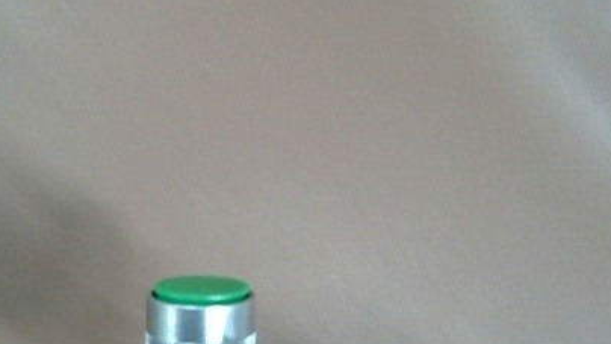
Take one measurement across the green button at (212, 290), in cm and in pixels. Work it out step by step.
Physical size ≈ 2.3 cm
Endpoints: (153, 290), (250, 290)
Size in pixels = 250 - 153 = 97 px
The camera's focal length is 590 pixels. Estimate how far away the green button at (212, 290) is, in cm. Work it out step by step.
Depth = focal length · physical size / size in pixels = 590 · 2.3 / 97 = 14.0 cm
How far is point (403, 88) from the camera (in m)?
0.258
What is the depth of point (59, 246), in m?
0.231
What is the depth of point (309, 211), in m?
0.251
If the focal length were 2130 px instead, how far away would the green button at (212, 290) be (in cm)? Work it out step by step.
Depth = focal length · physical size / size in pixels = 2130 · 2.3 / 97 = 50.5 cm
